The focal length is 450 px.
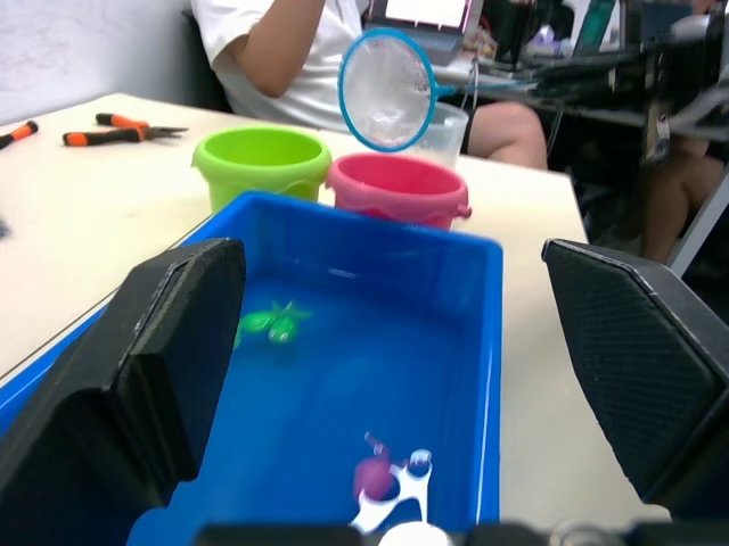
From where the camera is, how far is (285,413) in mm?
249

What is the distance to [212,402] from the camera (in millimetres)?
77

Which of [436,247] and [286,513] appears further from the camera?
[436,247]

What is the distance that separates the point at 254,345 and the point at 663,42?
1.097 ft

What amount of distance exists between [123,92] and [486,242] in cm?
74.4

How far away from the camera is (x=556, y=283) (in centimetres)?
9.4

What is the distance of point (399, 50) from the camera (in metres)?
0.314

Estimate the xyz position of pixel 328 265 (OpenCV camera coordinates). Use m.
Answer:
(-0.024, -0.005, 0.342)

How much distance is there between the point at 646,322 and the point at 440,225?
26.8cm

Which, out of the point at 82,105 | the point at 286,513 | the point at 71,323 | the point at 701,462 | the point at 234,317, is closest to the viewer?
the point at 701,462

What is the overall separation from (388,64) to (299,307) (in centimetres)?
19.1

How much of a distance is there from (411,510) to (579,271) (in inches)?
6.44

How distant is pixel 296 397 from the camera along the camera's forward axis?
0.851ft

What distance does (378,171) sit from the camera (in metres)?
0.382

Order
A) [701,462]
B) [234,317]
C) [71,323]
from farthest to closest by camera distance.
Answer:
[71,323]
[234,317]
[701,462]

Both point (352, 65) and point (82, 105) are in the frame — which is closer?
point (352, 65)

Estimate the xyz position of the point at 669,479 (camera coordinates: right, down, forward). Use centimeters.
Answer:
(4.5, 3.0, 6.3)

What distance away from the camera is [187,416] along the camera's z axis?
0.065 metres

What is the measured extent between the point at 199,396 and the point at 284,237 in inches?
10.87

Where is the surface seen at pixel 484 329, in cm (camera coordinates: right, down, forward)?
(6.5, 3.0, 23.2)

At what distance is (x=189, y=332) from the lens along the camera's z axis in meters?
0.065

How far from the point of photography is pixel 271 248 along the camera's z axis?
13.65 inches

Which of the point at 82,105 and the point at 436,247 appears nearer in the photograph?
the point at 436,247
